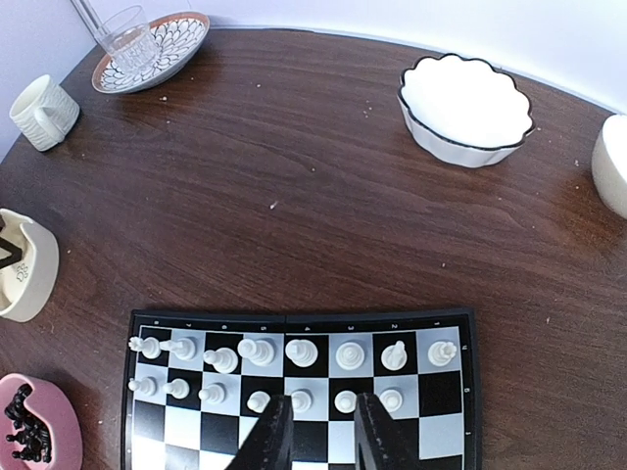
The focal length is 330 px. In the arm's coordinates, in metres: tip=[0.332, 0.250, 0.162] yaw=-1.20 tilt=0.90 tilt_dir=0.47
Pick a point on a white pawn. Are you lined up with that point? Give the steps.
White pawn: at (258, 352)
Going straight down, the gripper lands at: (346, 399)
Error right in the picture ≈ -0.062 m
Error up in the picture ≈ 0.034 m
Picture right, in the arm's axes = (cos(yaw), sin(yaw)) = (cos(-1.20), sin(-1.20)) = (0.362, -0.932)
Picture up, in the arm's axes = (-sin(yaw), cos(yaw)) = (0.932, 0.362)
Move = error right * picture right + error up * picture up = -0.062 * (0.362, -0.932) + 0.034 * (0.932, 0.362) = (0.009, 0.070) m
New position = tip + move = (0.332, 0.250) + (0.009, 0.070) = (0.341, 0.320) m
Length of the move = sqrt(0.009^2 + 0.070^2) = 0.071 m
Lined up (within 0.02 m)? 0.071 >= 0.02, so no
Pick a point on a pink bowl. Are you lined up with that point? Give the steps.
Pink bowl: at (62, 418)
Going straight down, the gripper lands at: (346, 399)
Error right in the picture ≈ -0.257 m
Error up in the picture ≈ -0.048 m
Picture right, in the arm's axes = (cos(yaw), sin(yaw)) = (cos(-1.20), sin(-1.20)) = (0.362, -0.932)
Picture up, in the arm's axes = (-sin(yaw), cos(yaw)) = (0.932, 0.362)
Move = error right * picture right + error up * picture up = -0.257 * (0.362, -0.932) + (-0.048) * (0.932, 0.362) = (-0.138, 0.222) m
New position = tip + move = (0.332, 0.250) + (-0.138, 0.222) = (0.194, 0.472) m
Length of the move = sqrt((-0.138)^2 + 0.222^2) = 0.261 m
Lined up (within 0.02 m)? 0.261 >= 0.02, so no
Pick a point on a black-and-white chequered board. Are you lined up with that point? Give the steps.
Black-and-white chequered board: at (170, 433)
Going straight down, the gripper lands at: (346, 399)
Error right in the picture ≈ -0.135 m
Error up in the picture ≈ -0.035 m
Picture right, in the arm's axes = (cos(yaw), sin(yaw)) = (cos(-1.20), sin(-1.20)) = (0.362, -0.932)
Picture up, in the arm's axes = (-sin(yaw), cos(yaw)) = (0.932, 0.362)
Move = error right * picture right + error up * picture up = -0.135 * (0.362, -0.932) + (-0.035) * (0.932, 0.362) = (-0.081, 0.113) m
New position = tip + move = (0.332, 0.250) + (-0.081, 0.113) = (0.251, 0.363) m
Length of the move = sqrt((-0.081)^2 + 0.113^2) = 0.139 m
Lined up (within 0.02 m)? 0.139 >= 0.02, so no
